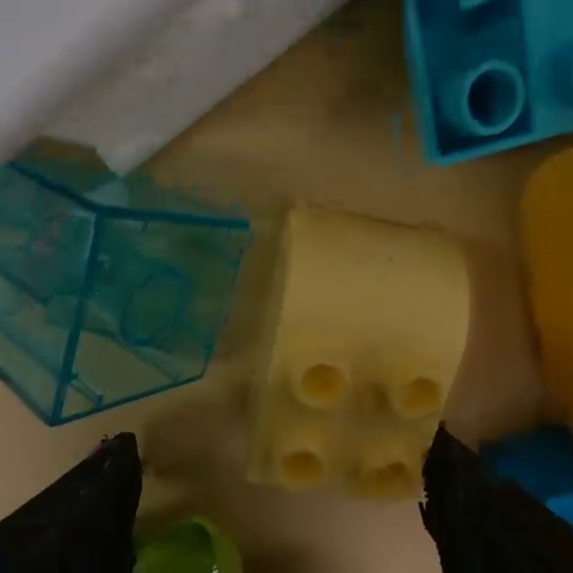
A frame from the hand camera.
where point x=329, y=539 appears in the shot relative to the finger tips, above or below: below
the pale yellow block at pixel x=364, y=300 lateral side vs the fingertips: right
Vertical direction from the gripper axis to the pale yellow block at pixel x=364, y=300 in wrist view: up
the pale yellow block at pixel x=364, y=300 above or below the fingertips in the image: above
